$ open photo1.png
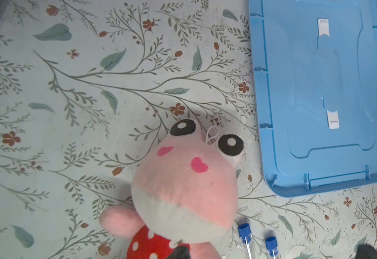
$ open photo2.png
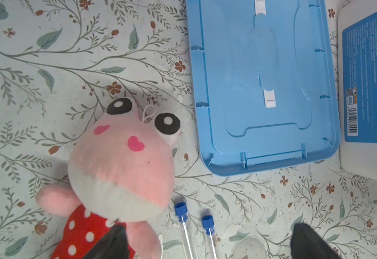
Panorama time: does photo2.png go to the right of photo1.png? yes
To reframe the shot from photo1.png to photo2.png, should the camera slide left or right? right
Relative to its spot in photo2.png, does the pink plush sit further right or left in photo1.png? right
